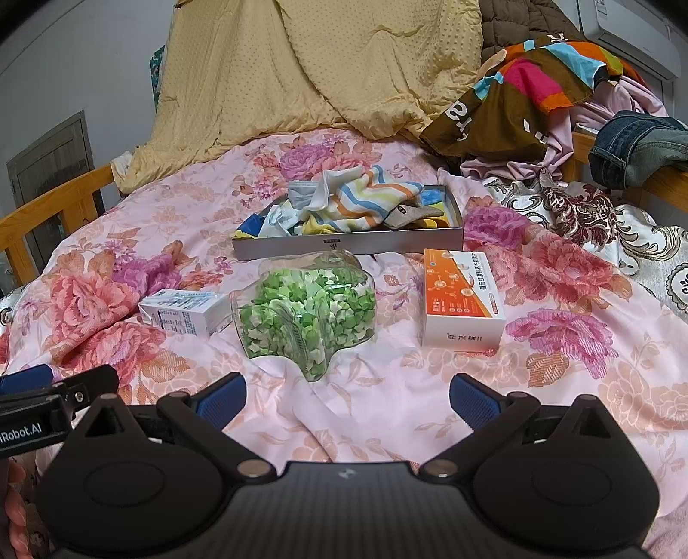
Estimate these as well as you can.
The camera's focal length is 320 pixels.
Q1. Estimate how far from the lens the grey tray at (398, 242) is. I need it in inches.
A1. 16.8 in

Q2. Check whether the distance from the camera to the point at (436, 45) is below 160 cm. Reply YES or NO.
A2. YES

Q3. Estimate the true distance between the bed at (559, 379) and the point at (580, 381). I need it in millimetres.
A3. 19 mm

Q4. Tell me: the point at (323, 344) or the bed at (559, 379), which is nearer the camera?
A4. The bed at (559, 379)

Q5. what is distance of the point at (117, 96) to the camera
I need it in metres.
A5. 1.001 m

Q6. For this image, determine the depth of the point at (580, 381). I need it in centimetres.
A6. 19.6 cm

